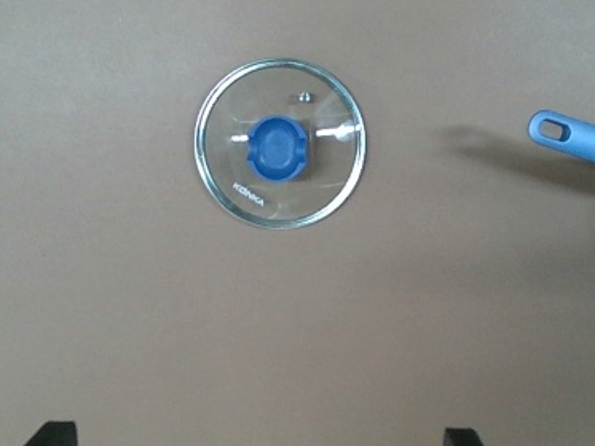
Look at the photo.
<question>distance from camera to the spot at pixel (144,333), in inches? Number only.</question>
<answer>26.4</answer>
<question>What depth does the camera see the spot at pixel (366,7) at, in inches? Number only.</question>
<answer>24.0</answer>
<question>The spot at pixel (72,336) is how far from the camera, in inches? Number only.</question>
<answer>26.5</answer>
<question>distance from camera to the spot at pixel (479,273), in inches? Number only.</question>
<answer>25.7</answer>
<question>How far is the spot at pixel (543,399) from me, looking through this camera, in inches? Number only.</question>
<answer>26.6</answer>
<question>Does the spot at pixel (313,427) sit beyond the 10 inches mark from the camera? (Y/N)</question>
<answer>Y</answer>
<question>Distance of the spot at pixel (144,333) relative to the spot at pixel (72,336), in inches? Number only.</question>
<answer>3.1</answer>
